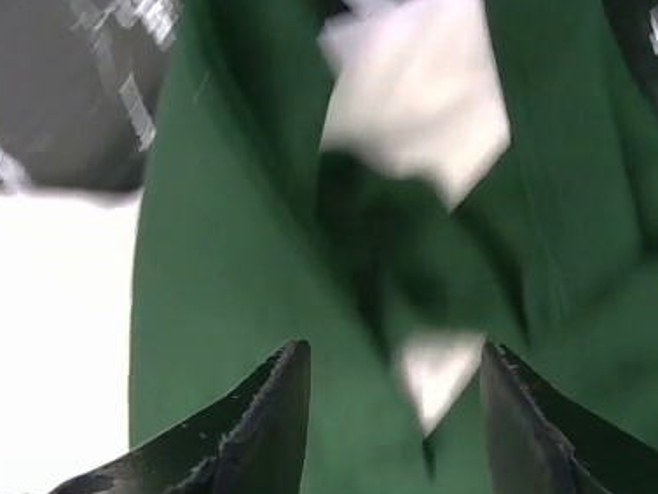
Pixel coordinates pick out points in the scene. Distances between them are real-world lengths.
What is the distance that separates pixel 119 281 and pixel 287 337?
0.097 metres

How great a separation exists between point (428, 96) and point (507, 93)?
0.020 meters

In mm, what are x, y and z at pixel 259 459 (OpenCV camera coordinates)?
(-10, 30, 98)

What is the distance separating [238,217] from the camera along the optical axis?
0.166 meters

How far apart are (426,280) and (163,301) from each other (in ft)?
0.233

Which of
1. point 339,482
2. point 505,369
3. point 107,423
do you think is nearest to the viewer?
point 505,369

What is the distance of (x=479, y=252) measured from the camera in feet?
0.617

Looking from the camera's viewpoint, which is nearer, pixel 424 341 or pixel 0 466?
pixel 424 341

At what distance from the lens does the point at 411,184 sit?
187 mm

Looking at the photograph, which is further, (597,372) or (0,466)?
(0,466)

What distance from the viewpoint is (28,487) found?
0.322 meters

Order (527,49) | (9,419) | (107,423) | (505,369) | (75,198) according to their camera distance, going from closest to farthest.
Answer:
(505,369)
(527,49)
(75,198)
(107,423)
(9,419)

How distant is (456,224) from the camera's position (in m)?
0.188

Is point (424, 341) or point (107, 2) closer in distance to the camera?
point (424, 341)

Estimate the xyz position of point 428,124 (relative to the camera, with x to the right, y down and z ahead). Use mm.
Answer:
(26, -31, 176)

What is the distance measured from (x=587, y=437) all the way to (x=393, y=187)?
0.358ft

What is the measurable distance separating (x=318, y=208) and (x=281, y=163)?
23mm

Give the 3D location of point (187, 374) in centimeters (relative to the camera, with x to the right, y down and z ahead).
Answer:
(-3.8, 3.5, 19.0)

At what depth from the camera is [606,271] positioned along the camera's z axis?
0.182 meters

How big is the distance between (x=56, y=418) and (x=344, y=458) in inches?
5.94

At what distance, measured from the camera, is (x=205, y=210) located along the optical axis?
167 mm

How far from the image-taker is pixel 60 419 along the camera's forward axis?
29.6 cm

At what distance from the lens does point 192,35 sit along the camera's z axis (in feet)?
0.489
